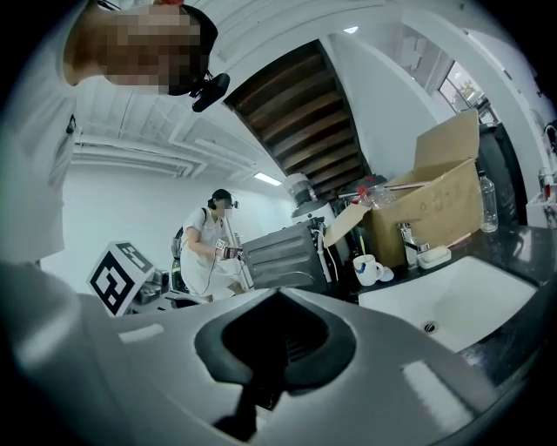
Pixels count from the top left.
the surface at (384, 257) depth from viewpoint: 467 mm
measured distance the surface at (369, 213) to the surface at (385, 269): 234 mm
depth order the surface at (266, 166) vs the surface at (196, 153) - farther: The surface at (266, 166)
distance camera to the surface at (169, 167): 1625 mm
